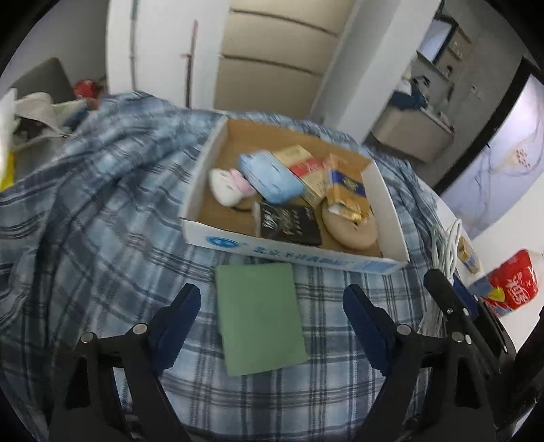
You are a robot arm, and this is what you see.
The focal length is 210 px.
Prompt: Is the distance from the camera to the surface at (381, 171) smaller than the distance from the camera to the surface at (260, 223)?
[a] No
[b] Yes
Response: a

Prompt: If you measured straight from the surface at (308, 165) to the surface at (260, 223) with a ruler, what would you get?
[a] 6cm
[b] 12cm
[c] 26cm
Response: b

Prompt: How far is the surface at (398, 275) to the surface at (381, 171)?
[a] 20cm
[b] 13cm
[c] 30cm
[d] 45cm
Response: a

